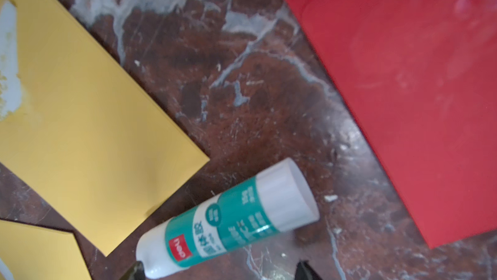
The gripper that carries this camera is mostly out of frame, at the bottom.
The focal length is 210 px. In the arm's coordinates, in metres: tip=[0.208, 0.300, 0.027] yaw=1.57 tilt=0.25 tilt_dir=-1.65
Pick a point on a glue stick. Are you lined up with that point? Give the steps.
Glue stick: at (226, 218)
Where the gripper would land: (229, 234)
Offset right in the picture ≈ 0.002 m
Offset up in the picture ≈ 0.028 m
Picture right, in the arm's axes = (cos(yaw), sin(yaw)) = (cos(1.57), sin(1.57)) = (0.001, 1.000)
Picture up, in the arm's axes = (-sin(yaw), cos(yaw)) = (-1.000, 0.001)
Move = offset right × picture right + offset up × picture up = 0.002 × (0.001, 1.000) + 0.028 × (-1.000, 0.001) = (-0.028, 0.002) m
Target = tip + move = (0.208, 0.300) + (-0.028, 0.002) = (0.180, 0.302) m
Length of the move = √((-0.028)² + 0.002²) = 0.028 m
Lined up (within 0.02 m)? 0.028 ≥ 0.02, so no
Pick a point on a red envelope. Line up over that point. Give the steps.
Red envelope: at (410, 92)
Where the gripper would land: (229, 234)
Offset right in the picture ≈ 0.059 m
Offset up in the picture ≈ 0.073 m
Picture right, in the arm's axes = (cos(yaw), sin(yaw)) = (cos(1.57), sin(1.57)) = (0.001, 1.000)
Picture up, in the arm's axes = (-sin(yaw), cos(yaw)) = (-1.000, 0.001)
Move = offset right × picture right + offset up × picture up = 0.059 × (0.001, 1.000) + 0.073 × (-1.000, 0.001) = (-0.073, 0.059) m
Target = tip + move = (0.208, 0.300) + (-0.073, 0.059) = (0.135, 0.359) m
Length of the move = √((-0.073)² + 0.059²) = 0.094 m
Lined up before moving (within 0.02 m)? 0.094 ≥ 0.02, so no
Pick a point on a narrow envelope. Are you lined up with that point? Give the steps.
Narrow envelope: at (74, 117)
Where the gripper would land: (229, 234)
Offset right in the picture ≈ -0.081 m
Offset up in the picture ≈ 0.055 m
Picture right, in the arm's axes = (cos(yaw), sin(yaw)) = (cos(1.57), sin(1.57)) = (0.001, 1.000)
Picture up, in the arm's axes = (-sin(yaw), cos(yaw)) = (-1.000, 0.001)
Move = offset right × picture right + offset up × picture up = -0.081 × (0.001, 1.000) + 0.055 × (-1.000, 0.001) = (-0.055, -0.081) m
Target = tip + move = (0.208, 0.300) + (-0.055, -0.081) = (0.153, 0.219) m
Length of the move = √((-0.055)² + (-0.081)²) = 0.098 m
Lined up (within 0.02 m)? 0.098 ≥ 0.02, so no
